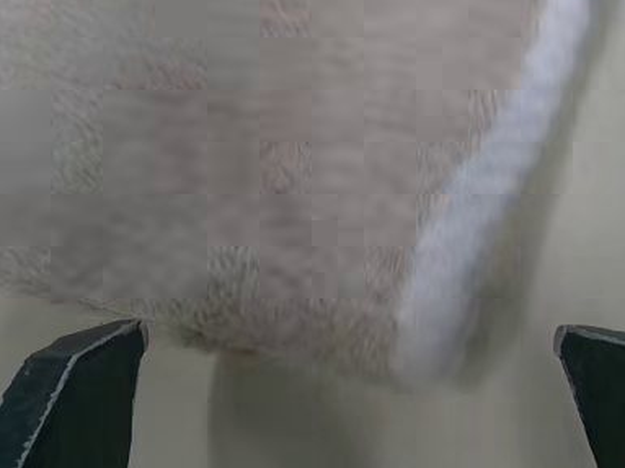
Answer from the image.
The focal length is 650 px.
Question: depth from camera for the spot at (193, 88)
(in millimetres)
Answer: Close to 132 millimetres.

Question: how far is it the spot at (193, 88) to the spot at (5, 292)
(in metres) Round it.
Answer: roughly 0.05 metres

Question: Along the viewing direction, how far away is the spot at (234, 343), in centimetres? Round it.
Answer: Roughly 11 centimetres.

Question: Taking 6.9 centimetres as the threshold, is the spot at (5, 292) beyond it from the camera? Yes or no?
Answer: Yes.

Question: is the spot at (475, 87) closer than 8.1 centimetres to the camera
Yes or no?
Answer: No.

